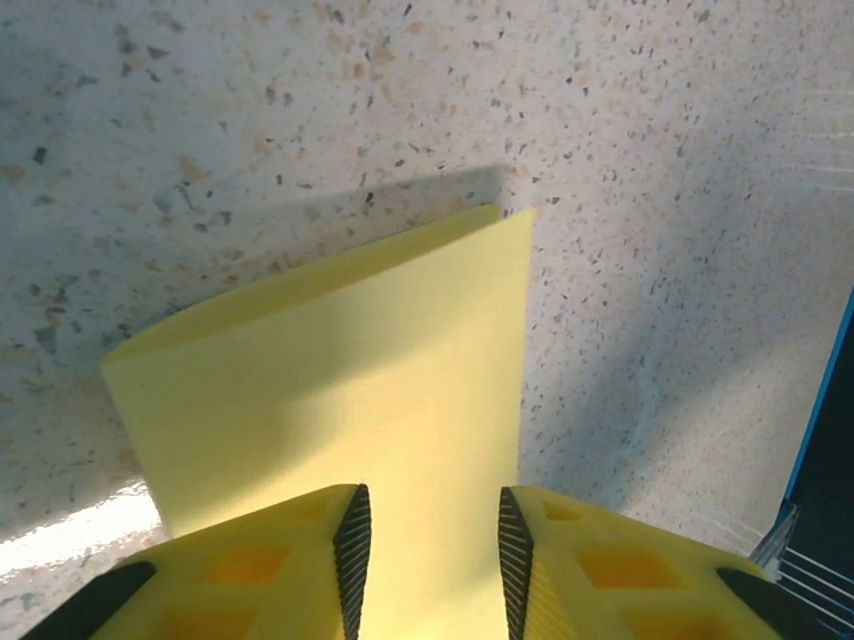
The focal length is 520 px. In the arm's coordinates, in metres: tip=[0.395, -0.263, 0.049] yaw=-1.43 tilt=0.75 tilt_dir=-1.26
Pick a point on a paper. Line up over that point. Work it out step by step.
Paper: pixel (366, 366)
Where the gripper would land: (326, 427)
Error right in the image: about 0.011 m
Error up in the image: about 0.013 m
Image right, in the arm's axes = (cos(yaw), sin(yaw)) = (cos(-1.43), sin(-1.43)) = (0.140, -0.990)
Image up, in the arm's axes = (-sin(yaw), cos(yaw)) = (0.990, 0.140)
Move = error right * image right + error up * image up = 0.011 * (0.140, -0.990) + 0.013 * (0.990, 0.140) = (0.014, -0.009) m
New position = tip + move = (0.395, -0.263) + (0.014, -0.009) = (0.409, -0.272) m
Length of the move = sqrt(0.014^2 + (-0.009)^2) = 0.017 m
Already lined up (within 0.02 m)? 0.017 < 0.02, so yes
